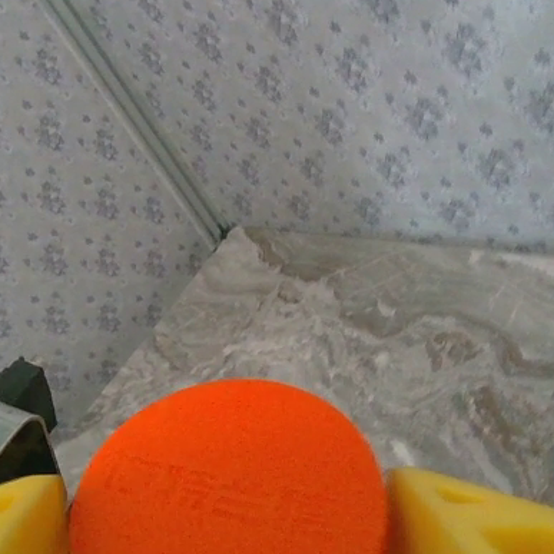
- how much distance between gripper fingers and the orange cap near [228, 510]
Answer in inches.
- Approx. 0.3 in
